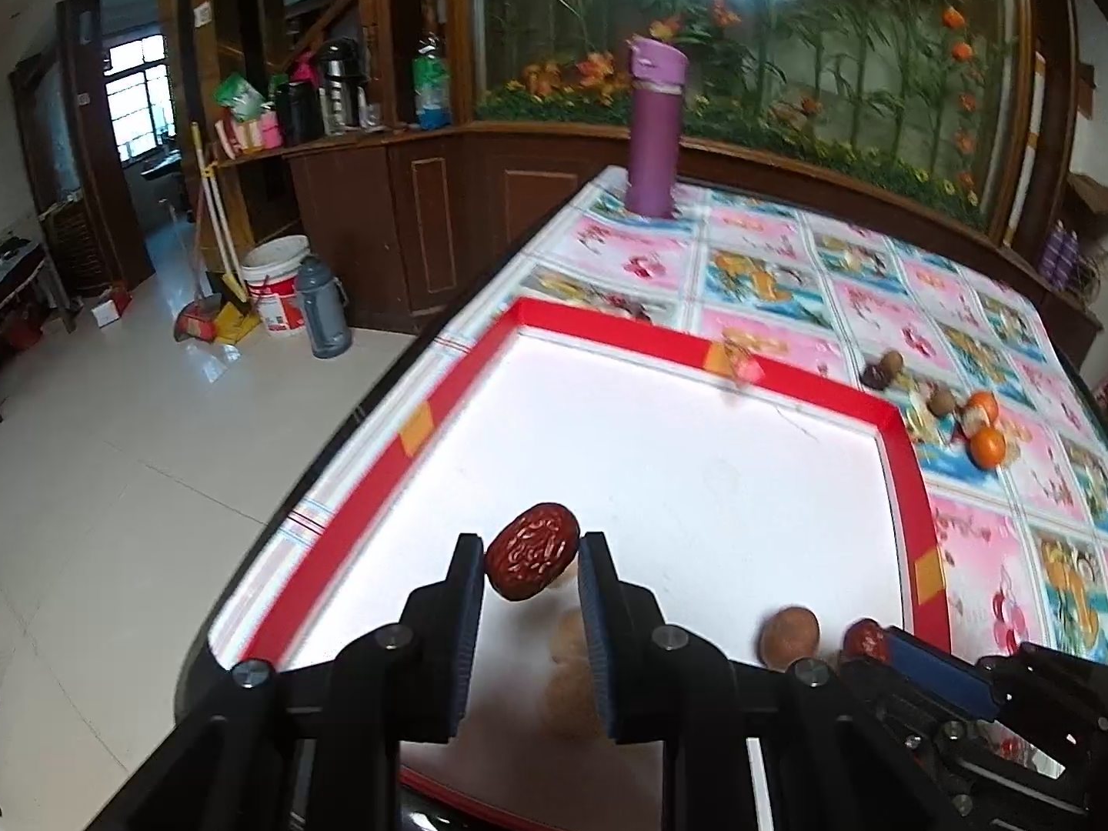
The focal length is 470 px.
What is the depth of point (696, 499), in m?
0.21
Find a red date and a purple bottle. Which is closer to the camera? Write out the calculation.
Red date: pixel (530, 553), depth ~ 11.2 cm
Purple bottle: pixel (658, 67), depth ~ 38.8 cm
Compare the depths: 11.2 < 38.8
Answer: red date
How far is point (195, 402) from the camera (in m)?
1.44
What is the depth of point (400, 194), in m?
1.30
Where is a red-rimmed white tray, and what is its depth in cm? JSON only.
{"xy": [748, 501], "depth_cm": 21.3}
